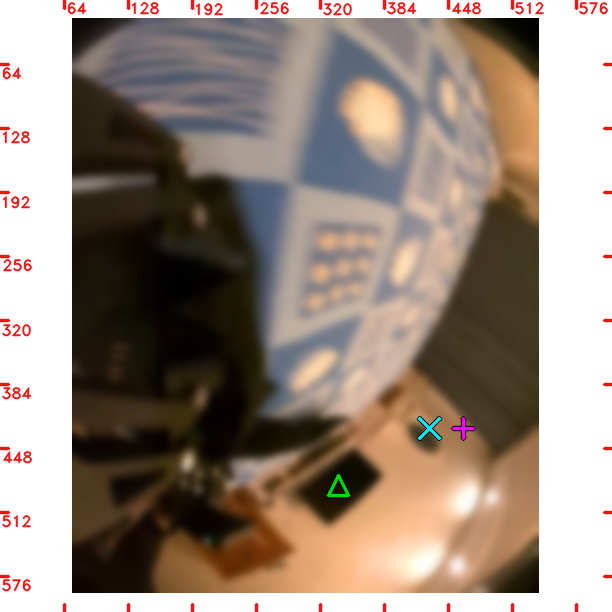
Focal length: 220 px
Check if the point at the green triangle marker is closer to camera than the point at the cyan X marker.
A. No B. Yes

B

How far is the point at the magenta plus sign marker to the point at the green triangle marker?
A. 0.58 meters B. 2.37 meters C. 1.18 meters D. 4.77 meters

B

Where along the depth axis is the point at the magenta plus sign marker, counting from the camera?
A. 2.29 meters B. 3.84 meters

A

